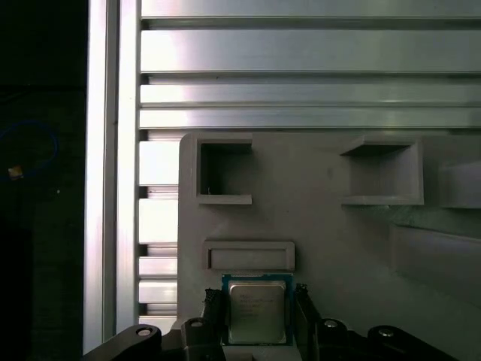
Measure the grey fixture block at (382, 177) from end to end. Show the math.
Actual size ≈ 3.8 cm
Edges: (382, 135), (382, 204)
Size in pixels = 204 − 135 = 69 px
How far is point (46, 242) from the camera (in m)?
1.031
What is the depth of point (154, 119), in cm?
20.8
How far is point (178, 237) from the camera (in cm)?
19.8
